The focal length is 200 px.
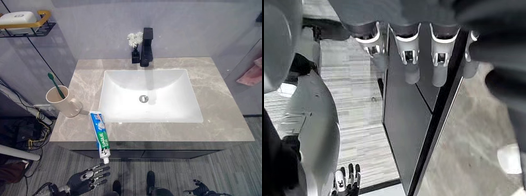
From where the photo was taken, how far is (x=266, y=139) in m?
0.20

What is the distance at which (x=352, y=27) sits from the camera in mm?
103

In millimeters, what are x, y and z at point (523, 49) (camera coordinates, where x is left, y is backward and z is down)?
(-31, -45, -12)

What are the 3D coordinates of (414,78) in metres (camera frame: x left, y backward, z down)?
(-0.018, -0.190, -0.018)

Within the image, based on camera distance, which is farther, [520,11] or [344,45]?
[344,45]

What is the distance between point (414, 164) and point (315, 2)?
0.61 metres

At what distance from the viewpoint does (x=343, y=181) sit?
1.657 feet

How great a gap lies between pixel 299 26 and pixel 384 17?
0.448 ft

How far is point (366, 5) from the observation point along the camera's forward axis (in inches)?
3.10

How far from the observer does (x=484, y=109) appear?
270 mm

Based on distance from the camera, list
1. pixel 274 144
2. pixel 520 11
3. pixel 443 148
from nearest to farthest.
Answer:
1. pixel 520 11
2. pixel 274 144
3. pixel 443 148

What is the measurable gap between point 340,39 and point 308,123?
528 mm

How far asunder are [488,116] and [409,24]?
22.5 centimetres

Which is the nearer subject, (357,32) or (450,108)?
(357,32)

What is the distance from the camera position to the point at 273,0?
0.489 feet

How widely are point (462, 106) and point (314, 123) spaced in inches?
9.91

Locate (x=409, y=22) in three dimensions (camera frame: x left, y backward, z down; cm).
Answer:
(-0.6, -8.3, -3.1)

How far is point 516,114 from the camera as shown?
0.193ft

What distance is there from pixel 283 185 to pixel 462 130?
0.25 meters

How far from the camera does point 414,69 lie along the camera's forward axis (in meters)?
0.18

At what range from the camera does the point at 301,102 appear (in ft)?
1.33

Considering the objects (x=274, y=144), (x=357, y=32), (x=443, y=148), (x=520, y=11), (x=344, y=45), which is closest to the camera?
(x=520, y=11)

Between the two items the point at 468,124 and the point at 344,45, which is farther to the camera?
the point at 344,45
